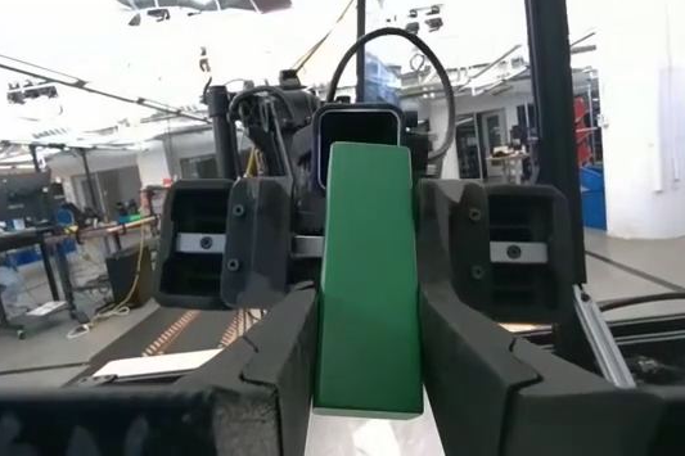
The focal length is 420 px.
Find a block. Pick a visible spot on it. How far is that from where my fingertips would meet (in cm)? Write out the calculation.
Where the fingertips would meet: pixel (367, 301), depth ≈ 11.0 cm
Block: pixel (366, 251), depth ≈ 10.7 cm
Ahead = object depth - fingertip depth = 10.7 - 11.0 = -0.3 cm
Right of the fingertips ≈ 0.0 cm
Down from the fingertips ≈ -1.3 cm
Distance = √(ahead² + right² + down²) = √((-0.3)² + 0.0² + (-1.3)²) = 1.3 cm
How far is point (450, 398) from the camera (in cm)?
8.3
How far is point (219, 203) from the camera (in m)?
0.202
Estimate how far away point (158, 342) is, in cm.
334.1
